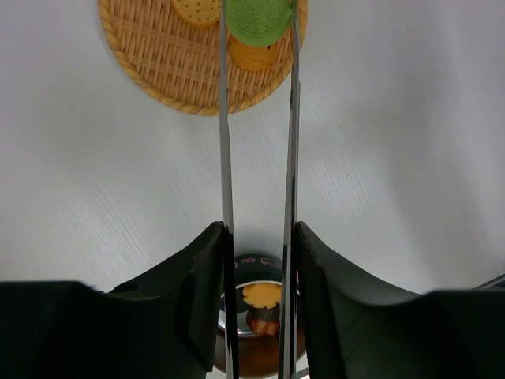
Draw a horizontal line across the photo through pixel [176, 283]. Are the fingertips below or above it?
above
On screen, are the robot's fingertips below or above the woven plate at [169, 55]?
below
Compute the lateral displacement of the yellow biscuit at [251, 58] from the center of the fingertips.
left 0.7 centimeters
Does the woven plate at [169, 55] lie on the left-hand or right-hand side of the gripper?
left
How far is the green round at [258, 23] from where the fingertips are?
11.6 centimeters
